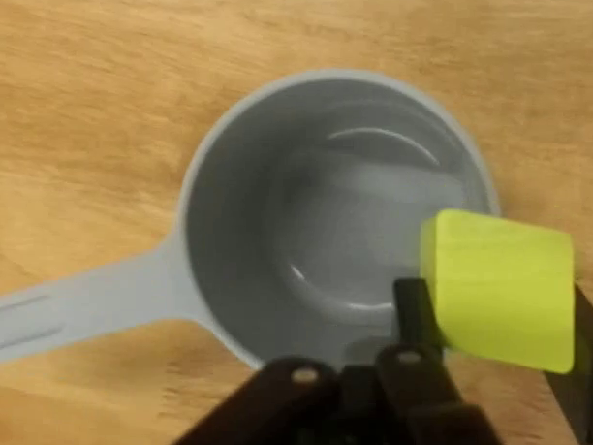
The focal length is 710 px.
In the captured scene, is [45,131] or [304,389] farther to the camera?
[45,131]

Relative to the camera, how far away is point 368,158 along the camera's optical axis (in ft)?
0.781

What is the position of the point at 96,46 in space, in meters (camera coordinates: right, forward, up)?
(-0.070, 0.262, 0.062)

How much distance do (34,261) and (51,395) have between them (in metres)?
0.051

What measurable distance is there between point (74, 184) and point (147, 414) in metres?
0.089

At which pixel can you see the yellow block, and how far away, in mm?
(502, 290), 152 mm

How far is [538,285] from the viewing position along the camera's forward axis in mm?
151

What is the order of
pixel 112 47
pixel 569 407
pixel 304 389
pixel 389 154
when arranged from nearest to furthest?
1. pixel 304 389
2. pixel 569 407
3. pixel 389 154
4. pixel 112 47

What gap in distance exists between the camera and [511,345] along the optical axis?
149mm

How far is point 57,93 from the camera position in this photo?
267 mm

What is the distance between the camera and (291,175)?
24.3 cm

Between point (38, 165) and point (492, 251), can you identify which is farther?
point (38, 165)

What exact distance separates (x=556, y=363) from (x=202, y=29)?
167mm

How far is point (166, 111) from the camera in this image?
0.257 metres

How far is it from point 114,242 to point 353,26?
0.377 ft

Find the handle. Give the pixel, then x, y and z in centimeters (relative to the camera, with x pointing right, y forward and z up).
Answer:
[61, 314], at (-6.6, 20.7, -2.6)

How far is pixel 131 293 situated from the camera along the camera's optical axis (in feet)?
0.656

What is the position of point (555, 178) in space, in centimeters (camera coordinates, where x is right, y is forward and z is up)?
(8.4, 22.4, 1.4)

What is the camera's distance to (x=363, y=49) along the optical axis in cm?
23.8
